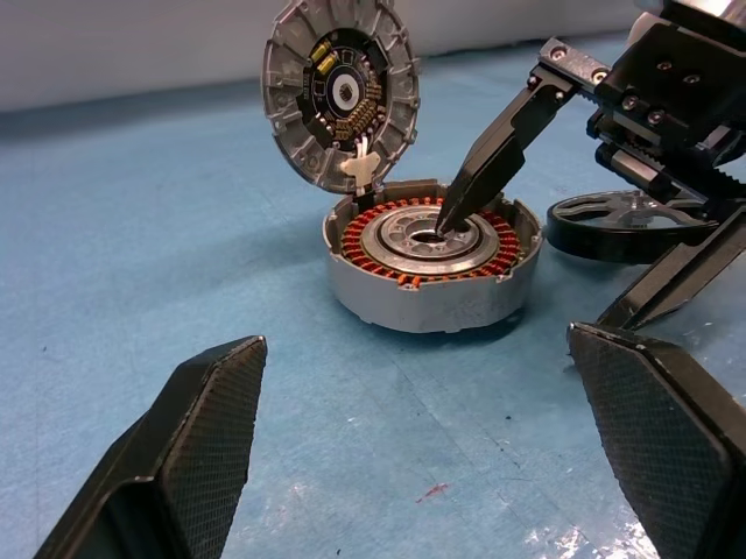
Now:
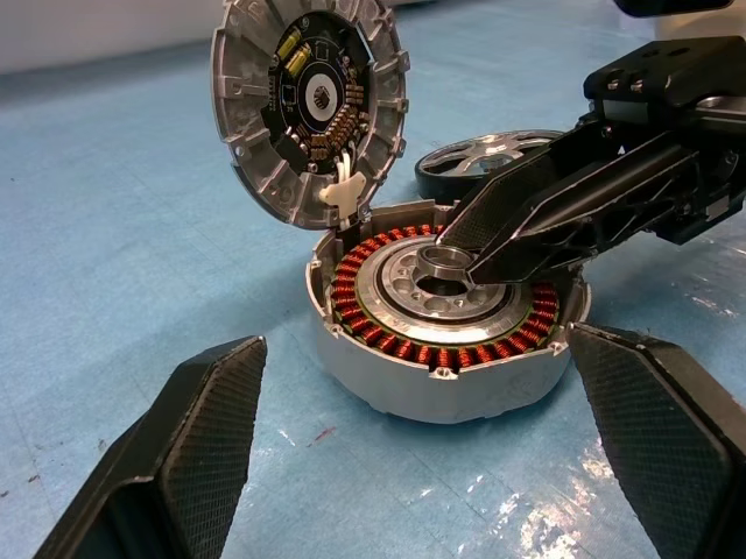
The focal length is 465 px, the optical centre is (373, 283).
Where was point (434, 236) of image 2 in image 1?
[432, 206]
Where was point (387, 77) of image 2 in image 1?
[402, 79]
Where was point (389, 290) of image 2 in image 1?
[386, 238]
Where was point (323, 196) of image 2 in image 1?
[343, 167]
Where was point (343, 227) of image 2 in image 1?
[358, 194]
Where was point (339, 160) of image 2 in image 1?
[359, 141]
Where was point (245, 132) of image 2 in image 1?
[283, 112]
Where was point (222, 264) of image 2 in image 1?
[273, 228]
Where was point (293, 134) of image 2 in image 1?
[321, 118]
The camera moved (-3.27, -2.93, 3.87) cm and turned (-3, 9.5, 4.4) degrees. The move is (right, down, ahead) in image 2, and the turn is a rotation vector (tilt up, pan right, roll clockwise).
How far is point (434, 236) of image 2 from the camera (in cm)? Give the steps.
Same point in image 1: (432, 206)
Lens distortion: small
Without the rotation = (432, 206) rotated by (3, -9.5, -4.4) degrees = (348, 180)
Disparity in x = 348 - 434 = -86 px
Pixels from centre = 348 - 373 = -25 px
Depth = (focal length * move right - pixels from centre * move ahead) / disparity = (465 * (-3.27) - (-25) * 3.87) / (-86) = (-1520.55 - (-96.75)) / (-86) = -1423.8 / (-86) = 16.6 cm
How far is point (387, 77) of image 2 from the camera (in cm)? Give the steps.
Same point in image 1: (402, 79)
Lens distortion: small
Without the rotation = (402, 79) rotated by (3, -9.5, -4.4) degrees = (307, 49)
Disparity in x = 307 - 387 = -80 px
Pixels from centre = 307 - 373 = -66 px
Depth = (focal length * move right - pixels from centre * move ahead) / disparity = (465 * (-3.27) - (-66) * 3.87) / (-80) = (-1520.55 - (-255.42)) / (-80) = -1265.13 / (-80) = 15.8 cm
